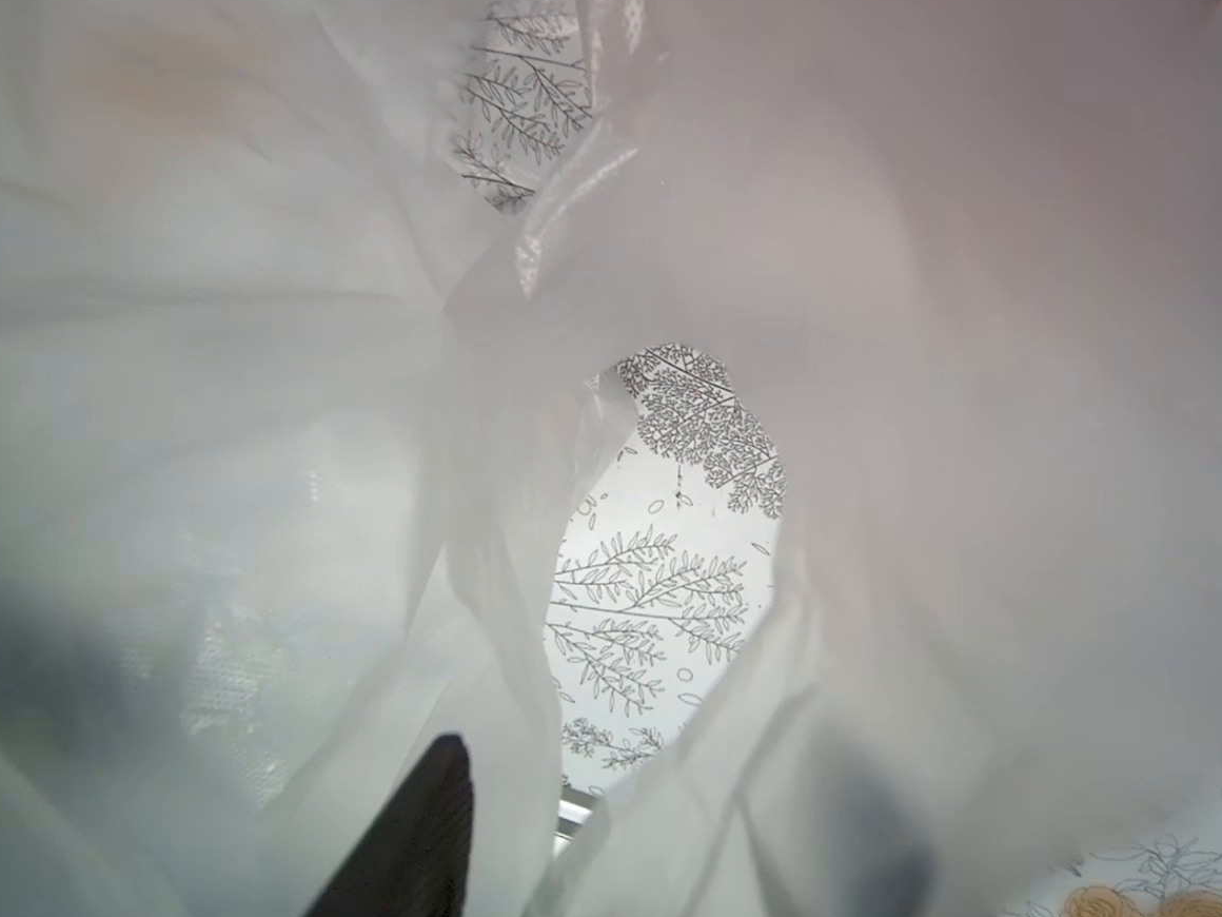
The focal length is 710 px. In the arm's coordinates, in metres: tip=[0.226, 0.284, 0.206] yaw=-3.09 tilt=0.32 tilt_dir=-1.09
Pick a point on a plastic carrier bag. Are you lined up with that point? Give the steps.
Plastic carrier bag: pixel (53, 1)
Going straight down, the gripper lands at: (706, 418)
Gap right in the image ~ -0.263 m
Gap up in the image ~ 0.152 m
Image right, in the arm's axes = (cos(yaw), sin(yaw)) = (cos(-3.09), sin(-3.09)) = (-0.999, -0.052)
Image up, in the arm's axes = (-sin(yaw), cos(yaw)) = (0.052, -0.999)
Move = gap right * image right + gap up * image up = -0.263 * (-0.999, -0.052) + 0.152 * (0.052, -0.999) = (0.271, -0.138) m
New position = tip + move = (0.226, 0.284) + (0.271, -0.138) = (0.497, 0.146) m
Distance to move = sqrt(0.271**2 + (-0.138)**2) = 0.304 m
Lined up (within 0.02 m)? 0.304 >= 0.02, so no
